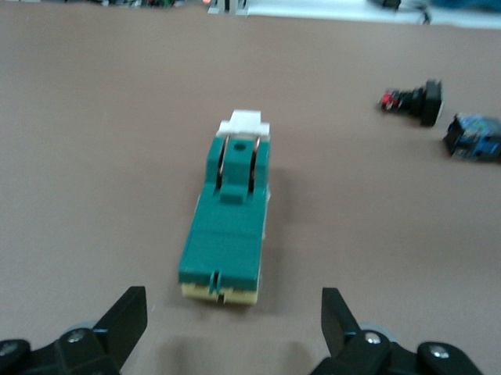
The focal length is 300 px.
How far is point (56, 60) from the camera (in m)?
0.416
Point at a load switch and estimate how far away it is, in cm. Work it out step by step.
Pixel: (229, 220)
Edge pixels: (197, 201), (266, 210)
Size in the image = √((266 − 197)² + (210 − 201)²) = 70 px
True size ≈ 4.4 cm
Distance = focal length × true size / size in the image = 300 × 4.4 / 70 = 18.9 cm
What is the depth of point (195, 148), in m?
0.285
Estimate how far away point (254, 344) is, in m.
0.161
